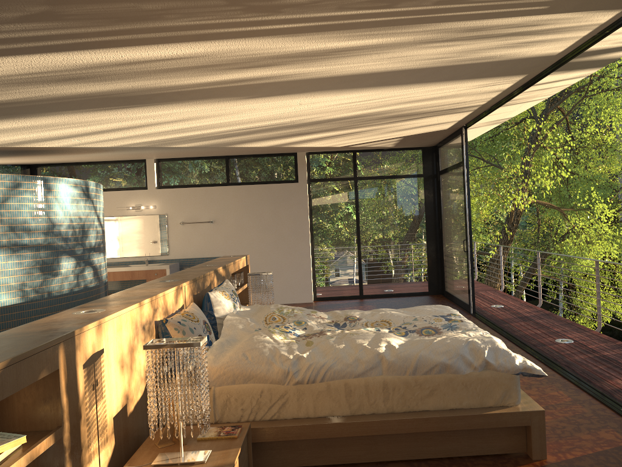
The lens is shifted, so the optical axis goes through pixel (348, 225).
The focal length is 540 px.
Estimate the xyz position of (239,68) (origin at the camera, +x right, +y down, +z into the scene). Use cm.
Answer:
(-55, -79, 269)

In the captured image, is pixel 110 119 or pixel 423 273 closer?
pixel 110 119

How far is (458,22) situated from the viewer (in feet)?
8.78

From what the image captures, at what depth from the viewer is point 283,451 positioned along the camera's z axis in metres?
2.93

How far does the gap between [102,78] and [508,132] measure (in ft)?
53.8

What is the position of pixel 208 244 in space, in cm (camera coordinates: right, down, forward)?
(-230, 32, 878)

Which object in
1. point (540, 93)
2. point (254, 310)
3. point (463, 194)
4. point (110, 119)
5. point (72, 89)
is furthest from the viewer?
point (463, 194)

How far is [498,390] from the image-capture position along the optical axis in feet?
9.76

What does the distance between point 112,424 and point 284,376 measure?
2.99 ft

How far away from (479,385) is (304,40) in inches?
80.0

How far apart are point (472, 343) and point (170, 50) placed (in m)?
2.20

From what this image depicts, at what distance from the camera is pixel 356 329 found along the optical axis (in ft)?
11.8

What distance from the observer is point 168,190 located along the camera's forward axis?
28.7 ft

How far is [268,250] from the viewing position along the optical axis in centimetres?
881

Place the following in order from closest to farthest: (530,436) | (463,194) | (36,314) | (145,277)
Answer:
(530,436) < (36,314) < (463,194) < (145,277)

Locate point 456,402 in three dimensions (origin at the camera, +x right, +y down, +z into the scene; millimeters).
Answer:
(596, 981, 2972)

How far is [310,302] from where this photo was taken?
885 centimetres

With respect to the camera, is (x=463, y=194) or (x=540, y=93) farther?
(x=463, y=194)

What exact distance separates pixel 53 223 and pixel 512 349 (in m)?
4.11

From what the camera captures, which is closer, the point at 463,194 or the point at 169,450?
the point at 169,450

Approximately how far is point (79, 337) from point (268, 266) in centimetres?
674

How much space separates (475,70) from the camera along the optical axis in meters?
3.86

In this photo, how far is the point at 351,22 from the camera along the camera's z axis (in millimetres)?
2365
